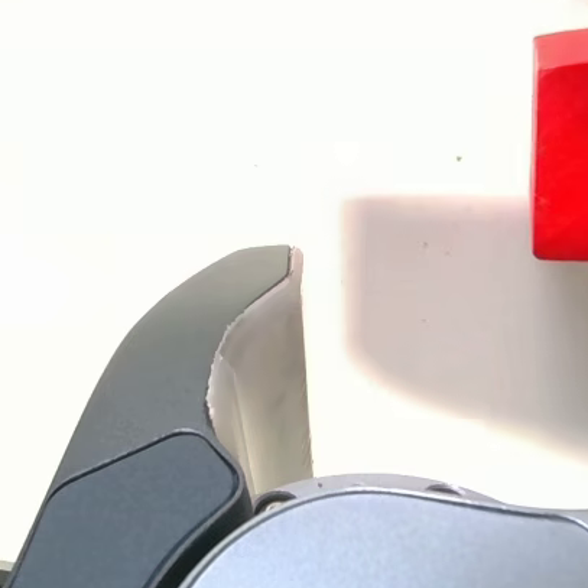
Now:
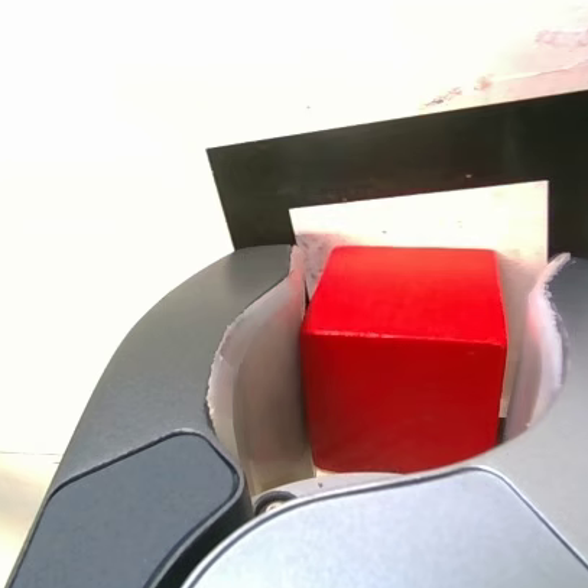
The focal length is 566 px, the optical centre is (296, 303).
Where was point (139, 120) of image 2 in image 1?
out of view
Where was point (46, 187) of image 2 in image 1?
out of view
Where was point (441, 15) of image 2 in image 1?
out of view
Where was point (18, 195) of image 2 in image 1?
out of view
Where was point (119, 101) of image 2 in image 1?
out of view
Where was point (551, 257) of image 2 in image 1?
out of view
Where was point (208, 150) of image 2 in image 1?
out of view
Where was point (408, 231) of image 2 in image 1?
out of view
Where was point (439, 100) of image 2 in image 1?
out of view
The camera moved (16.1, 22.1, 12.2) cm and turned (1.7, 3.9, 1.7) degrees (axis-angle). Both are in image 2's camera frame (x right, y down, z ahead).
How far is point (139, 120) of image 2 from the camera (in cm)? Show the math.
Match in image 1: out of view, so can't triangulate
Estimated depth ≈ 14.2 cm
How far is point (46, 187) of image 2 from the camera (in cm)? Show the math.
Match in image 1: out of view, so can't triangulate
Estimated depth ≈ 16.0 cm
